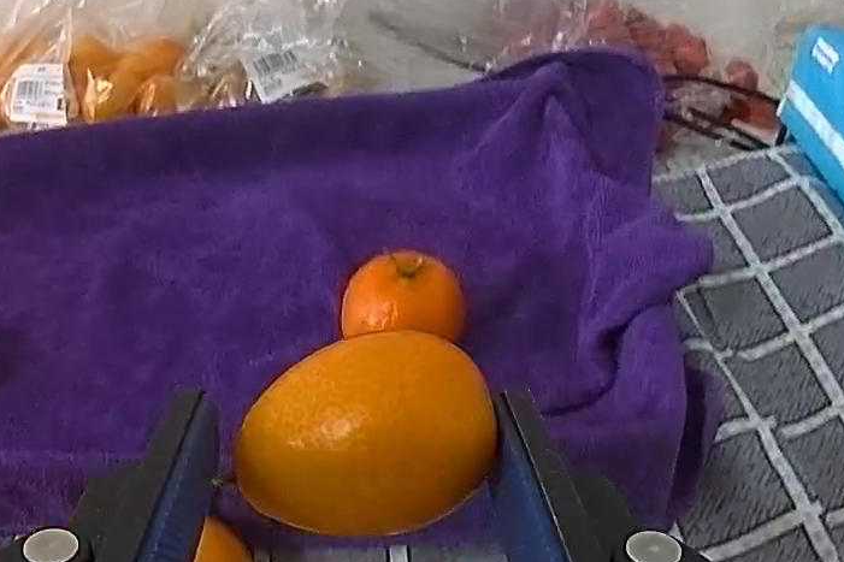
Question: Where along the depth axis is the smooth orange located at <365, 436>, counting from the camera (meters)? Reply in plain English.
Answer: The range from the camera to the smooth orange located at <365, 436> is 0.102 meters.

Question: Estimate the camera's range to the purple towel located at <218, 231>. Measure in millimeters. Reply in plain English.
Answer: The purple towel located at <218, 231> has a depth from the camera of 334 millimeters.

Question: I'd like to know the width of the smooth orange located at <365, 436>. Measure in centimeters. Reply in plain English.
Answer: A gripper closing on the smooth orange located at <365, 436> needs an opening of about 4.0 centimeters.

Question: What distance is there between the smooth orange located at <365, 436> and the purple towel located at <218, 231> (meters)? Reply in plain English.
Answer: The real-world distance between the smooth orange located at <365, 436> and the purple towel located at <218, 231> is approximately 0.242 meters.

